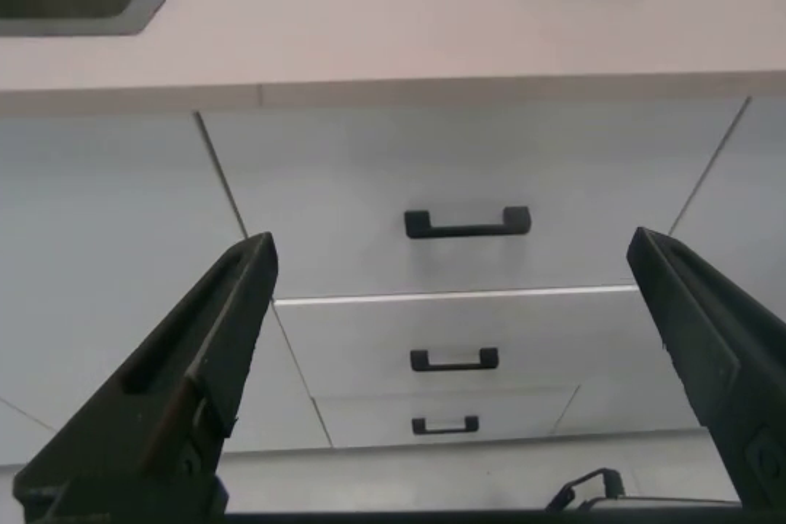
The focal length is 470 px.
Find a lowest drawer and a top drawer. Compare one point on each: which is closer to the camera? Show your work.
Lowest drawer: pixel (462, 417), depth ~ 70.6 cm
Top drawer: pixel (332, 168), depth ~ 32.4 cm
Comparison: 32.4 < 70.6
Answer: top drawer
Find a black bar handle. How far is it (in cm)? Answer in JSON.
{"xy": [488, 354], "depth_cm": 54.3}
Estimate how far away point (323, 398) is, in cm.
62.4
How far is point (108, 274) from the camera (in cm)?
39.5
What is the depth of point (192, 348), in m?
0.088
